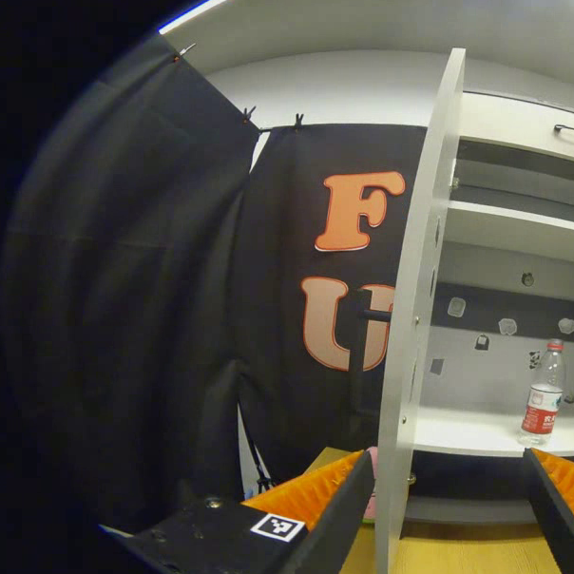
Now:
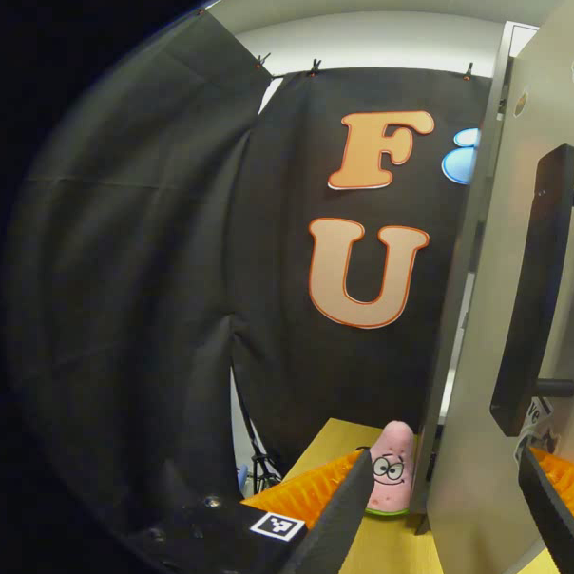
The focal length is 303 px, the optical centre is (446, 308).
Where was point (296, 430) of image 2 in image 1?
[295, 457]
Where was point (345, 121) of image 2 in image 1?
[327, 183]
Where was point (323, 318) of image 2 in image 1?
[316, 363]
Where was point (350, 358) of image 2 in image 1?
[340, 396]
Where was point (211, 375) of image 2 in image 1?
[220, 410]
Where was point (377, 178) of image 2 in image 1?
[357, 240]
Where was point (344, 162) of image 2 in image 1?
[328, 224]
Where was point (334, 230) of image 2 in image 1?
[322, 288]
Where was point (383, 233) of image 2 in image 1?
[363, 290]
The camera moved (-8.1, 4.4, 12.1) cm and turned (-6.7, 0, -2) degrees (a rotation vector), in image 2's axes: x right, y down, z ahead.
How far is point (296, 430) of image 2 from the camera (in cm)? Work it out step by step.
Match in image 1: (295, 457)
Lens distortion: too large to triangulate
Depth by eye ≈ 80.4 cm
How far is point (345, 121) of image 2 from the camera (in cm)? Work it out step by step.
Match in image 1: (327, 183)
Lens distortion: too large to triangulate
Depth by eye ≈ 73.0 cm
